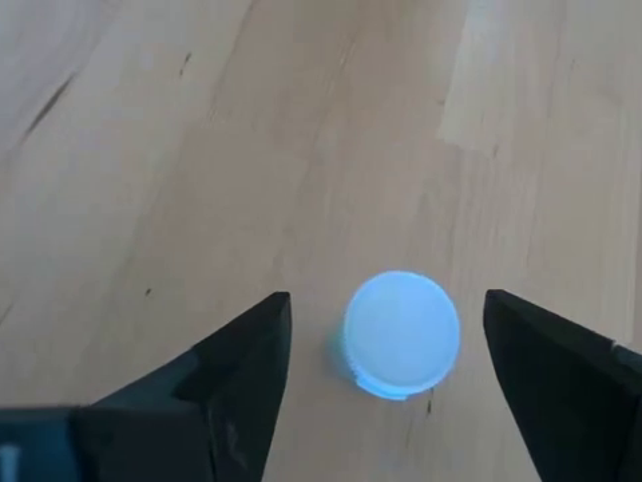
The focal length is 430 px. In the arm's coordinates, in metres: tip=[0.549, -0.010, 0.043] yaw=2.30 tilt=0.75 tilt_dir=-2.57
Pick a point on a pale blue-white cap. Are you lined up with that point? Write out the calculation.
Pale blue-white cap: at (400, 340)
Going straight down, the gripper lands at: (396, 310)
Offset right in the picture ≈ -0.003 m
Offset up in the picture ≈ -0.009 m
Picture right, in the arm's axes = (cos(yaw), sin(yaw)) = (cos(2.30), sin(2.30)) = (-0.666, 0.746)
Picture up, in the arm's axes = (-sin(yaw), cos(yaw)) = (-0.746, -0.666)
Move = offset right × picture right + offset up × picture up = -0.003 × (-0.666, 0.746) + (-0.009) × (-0.746, -0.666) = (0.009, 0.004) m
New position = tip + move = (0.549, -0.010) + (0.009, 0.004) = (0.558, -0.006) m
Length of the move = √(0.009² + 0.004²) = 0.010 m
Lined up (within 0.02 m)? 0.010 < 0.02, so yes
